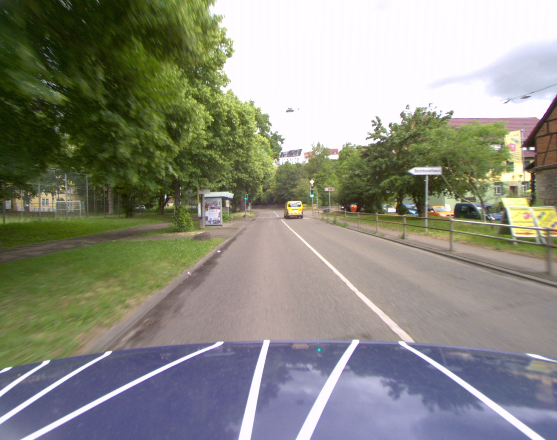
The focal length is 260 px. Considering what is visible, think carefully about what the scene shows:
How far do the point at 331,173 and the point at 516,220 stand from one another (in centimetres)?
5684

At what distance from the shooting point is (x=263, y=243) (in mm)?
11134

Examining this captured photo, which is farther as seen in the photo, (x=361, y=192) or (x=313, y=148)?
(x=313, y=148)

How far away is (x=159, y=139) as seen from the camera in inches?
188

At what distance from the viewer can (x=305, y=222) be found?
22443 mm

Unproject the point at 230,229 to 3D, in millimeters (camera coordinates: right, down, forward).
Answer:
(-3525, 659, 18830)

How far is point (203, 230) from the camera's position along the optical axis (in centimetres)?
1696

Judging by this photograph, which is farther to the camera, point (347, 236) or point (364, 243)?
point (347, 236)

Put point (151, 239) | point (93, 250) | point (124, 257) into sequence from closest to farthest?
point (124, 257), point (93, 250), point (151, 239)

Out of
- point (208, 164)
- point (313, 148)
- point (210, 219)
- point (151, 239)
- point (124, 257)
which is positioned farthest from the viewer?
point (313, 148)

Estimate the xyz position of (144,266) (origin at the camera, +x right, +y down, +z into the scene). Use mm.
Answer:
(-3576, 1228, 6879)

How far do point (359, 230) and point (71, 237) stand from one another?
1569cm

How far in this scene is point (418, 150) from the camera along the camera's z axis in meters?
12.9

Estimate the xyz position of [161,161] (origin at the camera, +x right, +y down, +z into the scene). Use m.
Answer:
(-2.59, -1.29, 5.67)

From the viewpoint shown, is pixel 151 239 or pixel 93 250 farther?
pixel 151 239

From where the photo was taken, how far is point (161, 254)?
8.54 metres

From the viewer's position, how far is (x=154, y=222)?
2475cm

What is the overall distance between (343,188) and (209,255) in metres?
23.1

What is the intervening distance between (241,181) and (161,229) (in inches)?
380

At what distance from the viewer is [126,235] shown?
1502cm

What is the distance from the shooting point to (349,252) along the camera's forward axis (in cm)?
862

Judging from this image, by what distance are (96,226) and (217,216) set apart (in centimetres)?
824

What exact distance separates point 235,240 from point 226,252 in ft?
11.4
